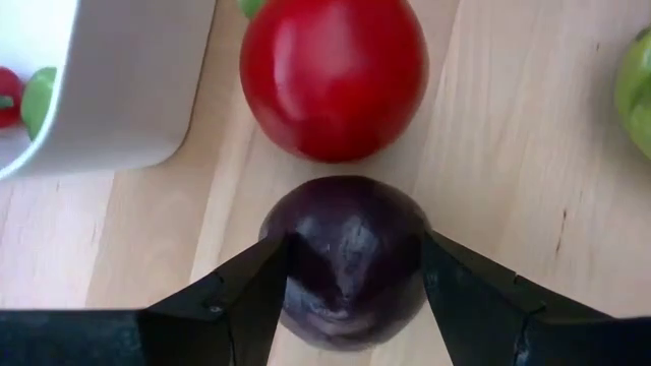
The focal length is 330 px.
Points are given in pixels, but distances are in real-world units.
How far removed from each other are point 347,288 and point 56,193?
0.152 m

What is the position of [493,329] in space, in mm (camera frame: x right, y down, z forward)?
(34, 29, 67)

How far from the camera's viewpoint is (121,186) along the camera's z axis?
15.8 centimetres

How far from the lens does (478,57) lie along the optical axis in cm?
15.3

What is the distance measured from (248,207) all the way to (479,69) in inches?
4.99

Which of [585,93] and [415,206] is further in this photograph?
[585,93]

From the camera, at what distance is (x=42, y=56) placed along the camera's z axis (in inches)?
6.01

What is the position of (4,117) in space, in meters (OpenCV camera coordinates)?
(-0.137, -0.029, 0.139)

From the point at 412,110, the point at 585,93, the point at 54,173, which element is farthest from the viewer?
the point at 585,93

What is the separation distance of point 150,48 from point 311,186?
7.1cm

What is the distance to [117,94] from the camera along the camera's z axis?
9.6 cm

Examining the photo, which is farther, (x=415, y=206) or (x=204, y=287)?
(x=415, y=206)

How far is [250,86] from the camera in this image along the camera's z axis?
0.111 metres

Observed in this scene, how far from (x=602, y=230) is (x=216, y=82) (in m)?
0.196

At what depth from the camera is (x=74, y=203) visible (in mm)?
158

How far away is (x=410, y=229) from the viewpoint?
111 mm

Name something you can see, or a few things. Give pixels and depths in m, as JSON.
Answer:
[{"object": "white bin", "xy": [112, 81], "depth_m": 0.093}, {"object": "dark purple plum", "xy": [351, 259], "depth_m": 0.103}]

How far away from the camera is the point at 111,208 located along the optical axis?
158 mm
